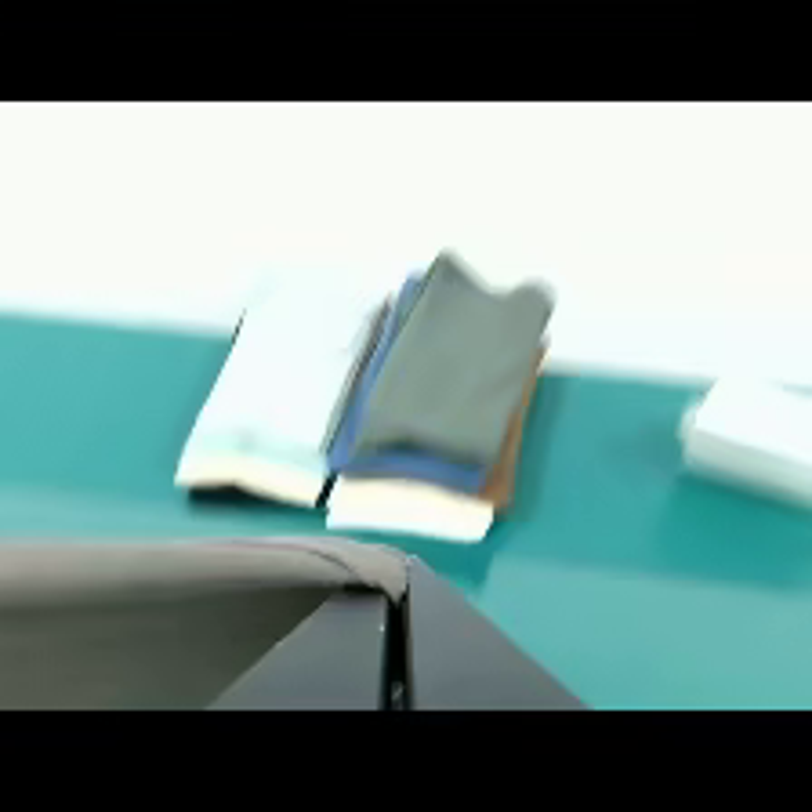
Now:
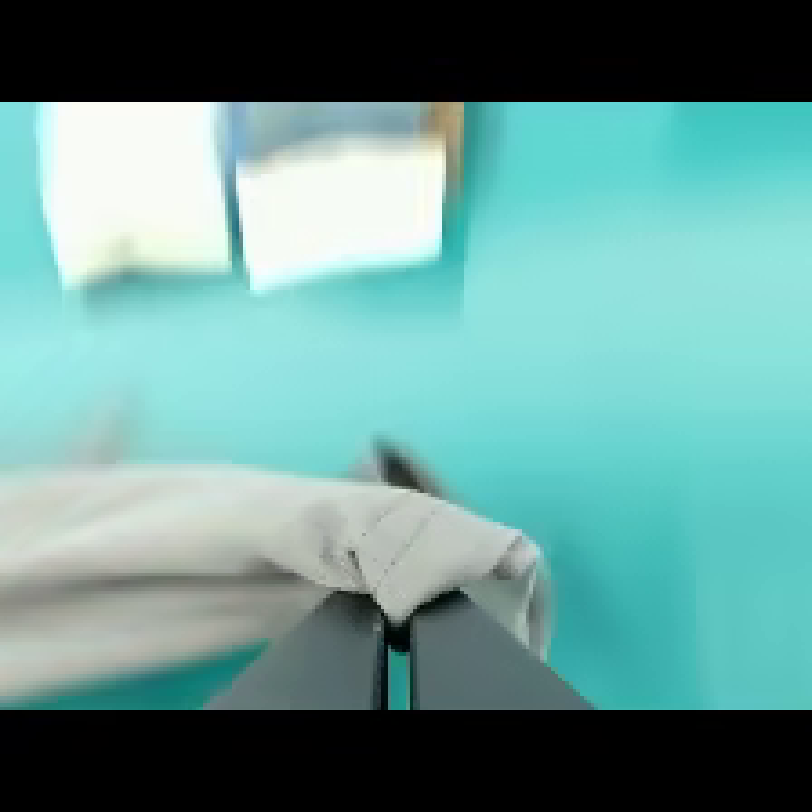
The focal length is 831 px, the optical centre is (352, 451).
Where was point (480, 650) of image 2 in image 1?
on the gripper
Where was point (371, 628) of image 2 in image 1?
on the gripper
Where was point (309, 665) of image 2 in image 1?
on the gripper
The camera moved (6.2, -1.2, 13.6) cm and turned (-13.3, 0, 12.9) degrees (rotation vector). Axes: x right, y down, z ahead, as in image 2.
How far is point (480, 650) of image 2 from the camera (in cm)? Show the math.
In image 1: it moves with the camera, so can't triangulate
Estimated depth ≈ 12.1 cm
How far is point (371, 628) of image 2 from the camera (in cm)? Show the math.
In image 1: it moves with the camera, so can't triangulate
Estimated depth ≈ 13.2 cm
